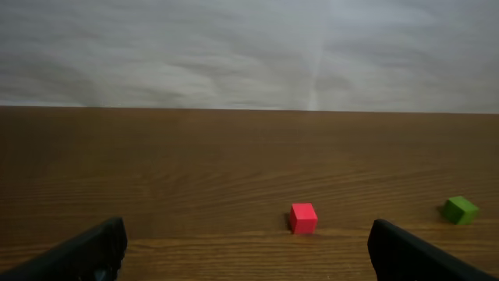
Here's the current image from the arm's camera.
<question>In a 180-degree rotated copy of this photo, is the gripper to the left of the red cube at <302, 215>?</question>
<answer>no</answer>
<question>Splitting the image with a vertical line between the green cube at <460, 211> and the red cube at <302, 215>, is the red cube at <302, 215> in the left or right part?</question>
<answer>left</answer>
